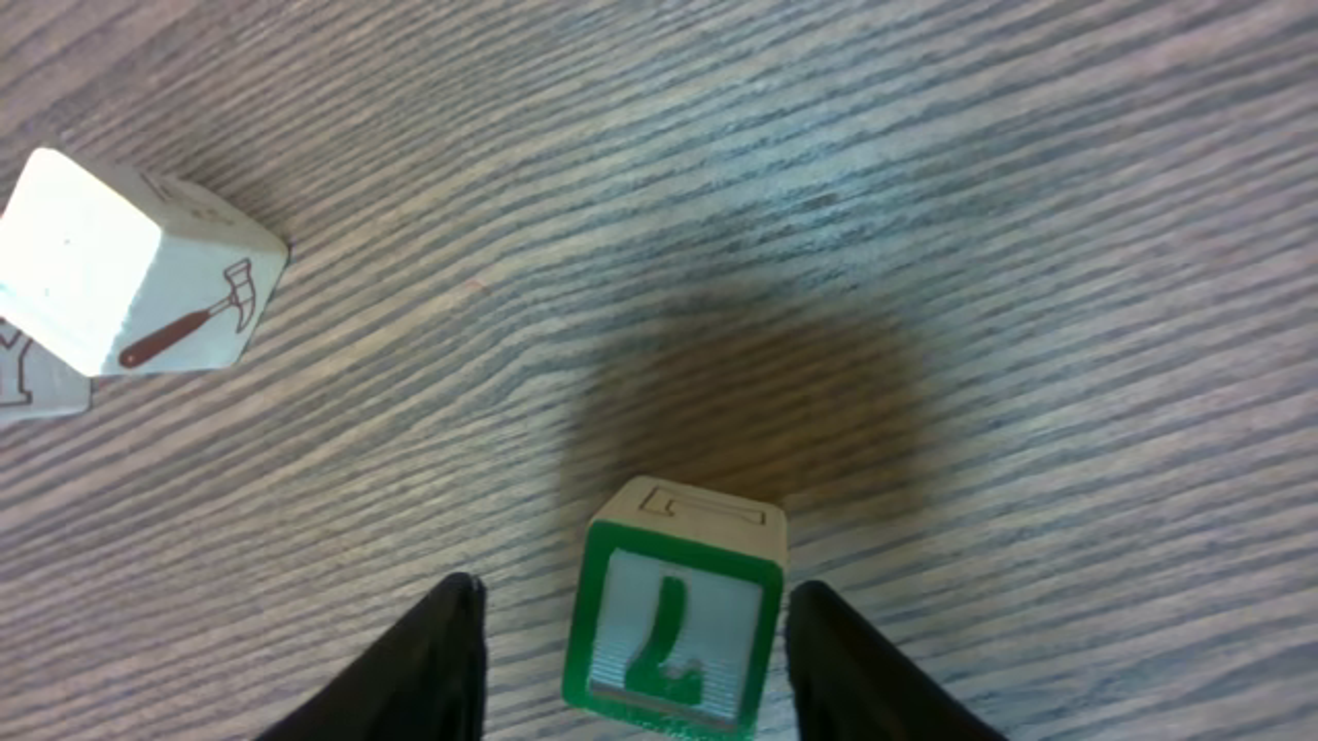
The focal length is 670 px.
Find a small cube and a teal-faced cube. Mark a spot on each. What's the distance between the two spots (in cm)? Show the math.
Small cube: at (139, 264), depth ≈ 10.8 cm
Teal-faced cube: at (680, 589), depth ≈ 9.4 cm
Offset in the image plane ≈ 10.0 cm
Depth offset = 10.8 - 9.4 = 1.4 cm
Distance = sqrt(offset in the image plane^2 + depth offset^2) = sqrt(10.0^2 + 1.4^2) = 10.1 cm
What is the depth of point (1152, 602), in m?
0.112
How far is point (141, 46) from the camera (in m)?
0.141
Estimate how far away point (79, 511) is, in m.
0.151
